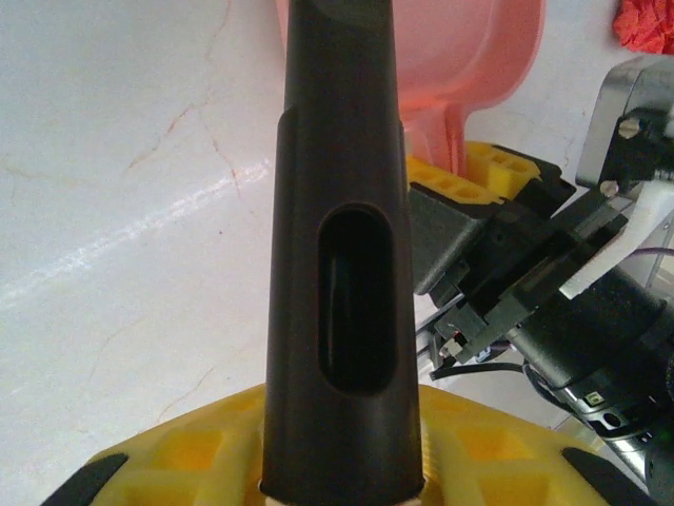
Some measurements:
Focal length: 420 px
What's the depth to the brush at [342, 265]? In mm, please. 79
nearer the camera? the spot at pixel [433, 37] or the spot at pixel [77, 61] spot at pixel [77, 61]
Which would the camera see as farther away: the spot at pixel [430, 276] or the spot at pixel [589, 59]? spot at pixel [589, 59]
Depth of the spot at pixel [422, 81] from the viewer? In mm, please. 216
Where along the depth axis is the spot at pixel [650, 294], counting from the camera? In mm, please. 174
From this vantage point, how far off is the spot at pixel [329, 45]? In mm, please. 78
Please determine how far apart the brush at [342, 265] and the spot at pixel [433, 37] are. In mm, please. 175
